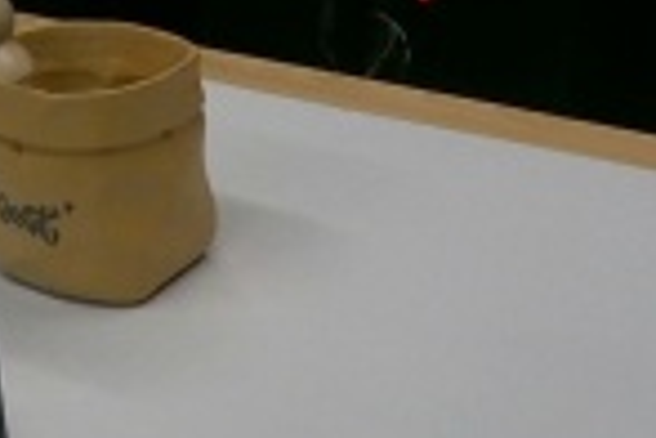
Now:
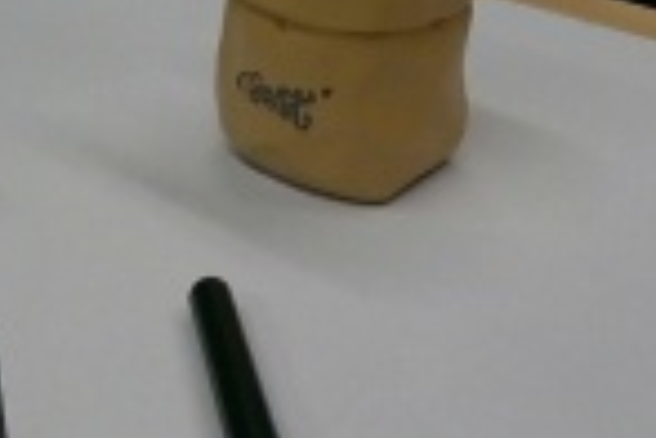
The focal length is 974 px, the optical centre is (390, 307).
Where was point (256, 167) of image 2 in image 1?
[17, 281]
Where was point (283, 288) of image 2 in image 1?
[39, 396]
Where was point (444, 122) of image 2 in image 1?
[189, 223]
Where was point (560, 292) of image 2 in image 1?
[305, 369]
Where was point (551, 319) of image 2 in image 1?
[295, 395]
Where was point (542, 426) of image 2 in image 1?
out of view
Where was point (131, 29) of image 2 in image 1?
out of view
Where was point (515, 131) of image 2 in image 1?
[276, 221]
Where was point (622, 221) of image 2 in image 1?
[366, 295]
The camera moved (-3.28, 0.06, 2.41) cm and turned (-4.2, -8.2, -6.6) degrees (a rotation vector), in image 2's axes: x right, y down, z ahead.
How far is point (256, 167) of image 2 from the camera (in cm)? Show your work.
Same point in image 1: (17, 281)
Lens distortion: small
Without the rotation = (17, 281) rotated by (4.2, 8.2, 6.6) degrees = (177, 179)
Disparity in x = 177 - 256 = -79 px
Pixels from centre = 177 - 390 = -213 px
Depth = (focal length · move right - pixels from centre · move ahead) / disparity = (974 · (-3.28) - (-213) · 2.41) / (-79) = (-3194.72 - (-513.33)) / (-79) = -2681.39 / (-79) = 33.9 cm
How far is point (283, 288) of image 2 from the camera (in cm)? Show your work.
Same point in image 1: (39, 396)
Lens distortion: small
Without the rotation = (39, 396) rotated by (4.2, 8.2, 6.6) degrees = (187, 291)
Disparity in x = 187 - 283 = -96 px
Pixels from centre = 187 - 390 = -203 px
Depth = (focal length · move right - pixels from centre · move ahead) / disparity = (974 · (-3.28) - (-203) · 2.41) / (-96) = (-3194.72 - (-489.23)) / (-96) = -2705.49 / (-96) = 28.2 cm
